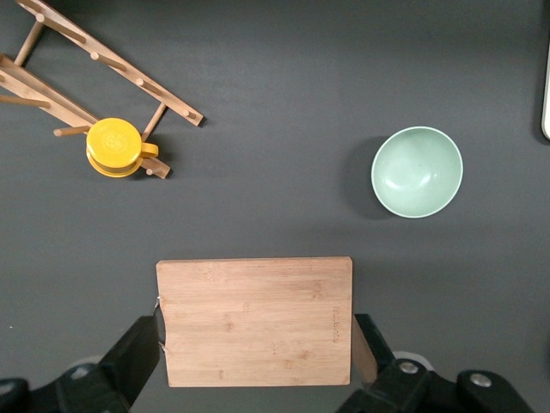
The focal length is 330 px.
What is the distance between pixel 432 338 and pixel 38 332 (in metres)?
0.714

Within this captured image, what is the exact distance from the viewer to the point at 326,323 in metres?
0.576

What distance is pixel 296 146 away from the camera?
1.756ft

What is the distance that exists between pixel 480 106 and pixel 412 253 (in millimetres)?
258

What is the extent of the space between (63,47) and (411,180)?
58.2 centimetres

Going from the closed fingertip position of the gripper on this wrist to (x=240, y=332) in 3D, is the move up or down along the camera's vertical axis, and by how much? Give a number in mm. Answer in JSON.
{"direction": "down", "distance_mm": 152}

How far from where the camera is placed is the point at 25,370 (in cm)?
61.4

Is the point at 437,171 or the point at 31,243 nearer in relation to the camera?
the point at 437,171

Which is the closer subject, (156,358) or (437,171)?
(156,358)

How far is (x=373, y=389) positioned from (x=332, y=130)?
478mm

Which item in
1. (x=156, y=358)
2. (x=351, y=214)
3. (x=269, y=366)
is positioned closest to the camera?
(x=156, y=358)

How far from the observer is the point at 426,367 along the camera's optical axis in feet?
0.340

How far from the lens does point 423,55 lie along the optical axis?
509mm

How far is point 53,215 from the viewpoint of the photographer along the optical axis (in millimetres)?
560

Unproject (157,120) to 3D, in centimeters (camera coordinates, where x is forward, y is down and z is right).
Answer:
(52.2, -14.2, -18.9)

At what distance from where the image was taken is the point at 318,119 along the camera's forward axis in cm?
52.7

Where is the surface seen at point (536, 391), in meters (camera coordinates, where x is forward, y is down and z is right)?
(0.611, 0.335, 0.477)

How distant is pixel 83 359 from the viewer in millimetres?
609

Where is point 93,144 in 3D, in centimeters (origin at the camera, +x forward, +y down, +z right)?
(42.3, -8.3, -23.6)

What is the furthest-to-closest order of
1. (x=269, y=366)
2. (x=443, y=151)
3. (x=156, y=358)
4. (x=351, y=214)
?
1. (x=269, y=366)
2. (x=351, y=214)
3. (x=443, y=151)
4. (x=156, y=358)

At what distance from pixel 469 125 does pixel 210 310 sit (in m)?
0.524

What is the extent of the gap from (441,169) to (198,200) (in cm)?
38.8

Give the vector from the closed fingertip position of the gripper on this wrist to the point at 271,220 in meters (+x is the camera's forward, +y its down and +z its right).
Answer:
(0.394, -0.045, 0.000)

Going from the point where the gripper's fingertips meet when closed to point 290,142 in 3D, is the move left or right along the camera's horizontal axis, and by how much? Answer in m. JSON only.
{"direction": "right", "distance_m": 0.030}

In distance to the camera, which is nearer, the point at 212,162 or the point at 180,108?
the point at 180,108

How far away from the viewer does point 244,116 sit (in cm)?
52.8

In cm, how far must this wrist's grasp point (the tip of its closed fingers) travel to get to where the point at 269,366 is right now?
47.9
